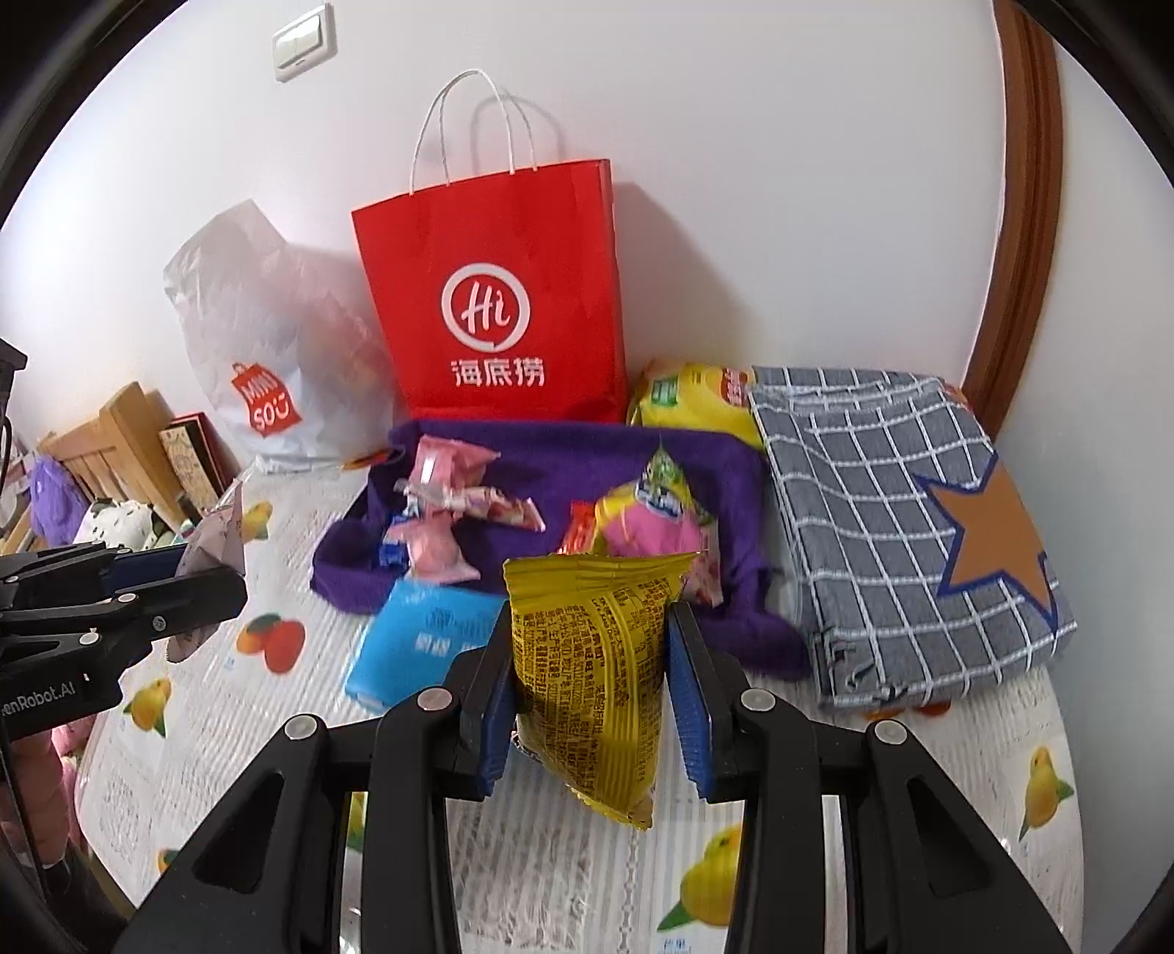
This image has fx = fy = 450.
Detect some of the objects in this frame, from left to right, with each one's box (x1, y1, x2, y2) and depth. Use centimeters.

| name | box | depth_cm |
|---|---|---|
| white plastic bag | [164, 200, 393, 470] | 37.4 |
| red paper bag | [232, 363, 302, 437] | 40.4 |
| purple cloth basket | [311, 420, 809, 679] | 42.7 |
| blue packet | [344, 579, 506, 713] | 23.1 |
| red paper bag | [353, 131, 627, 421] | 35.3 |
| blue packet | [377, 514, 412, 572] | 34.1 |
| yellow plastic package | [504, 553, 696, 829] | 9.6 |
| colorful candy bag | [592, 448, 723, 607] | 25.9 |
| yellow plastic package | [628, 360, 764, 449] | 43.1 |
| folded gray plaid cloth | [749, 368, 1076, 708] | 27.9 |

